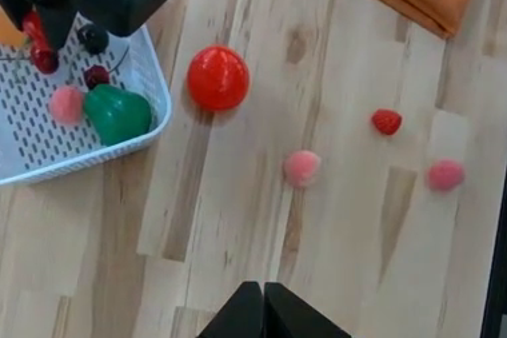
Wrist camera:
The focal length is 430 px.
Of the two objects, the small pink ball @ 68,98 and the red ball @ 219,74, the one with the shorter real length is the small pink ball.
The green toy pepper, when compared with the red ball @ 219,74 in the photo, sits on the left.
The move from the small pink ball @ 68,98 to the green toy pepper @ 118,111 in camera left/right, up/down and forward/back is 4.2 cm to the right, 1.3 cm down and 0.6 cm back.
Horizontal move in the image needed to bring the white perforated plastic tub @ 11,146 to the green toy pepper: right.
